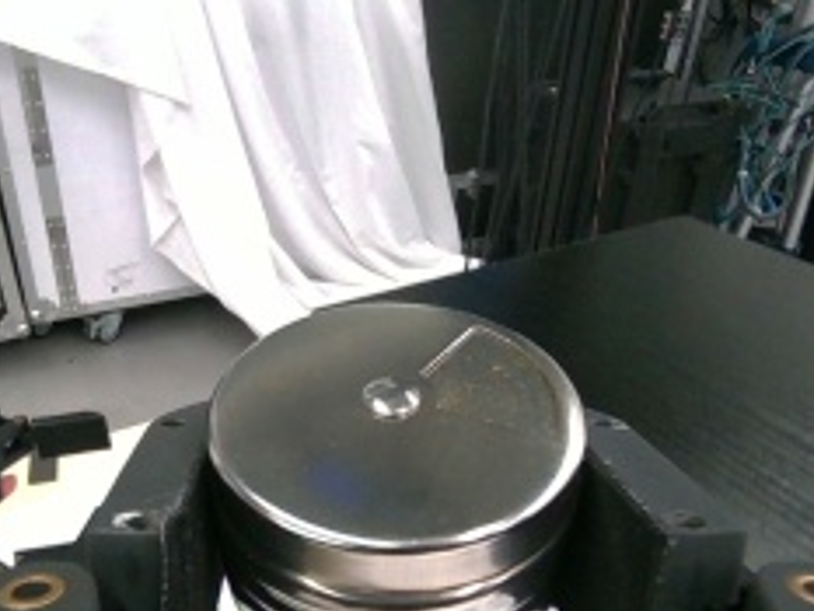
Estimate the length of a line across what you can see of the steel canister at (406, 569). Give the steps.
Physical size ≈ 3.7 cm
Edges: (225, 569), (553, 569)
Size in pixels = 553 - 225 = 328 px
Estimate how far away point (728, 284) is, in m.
0.295
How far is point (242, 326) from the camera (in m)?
2.007
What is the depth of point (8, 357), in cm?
188.5
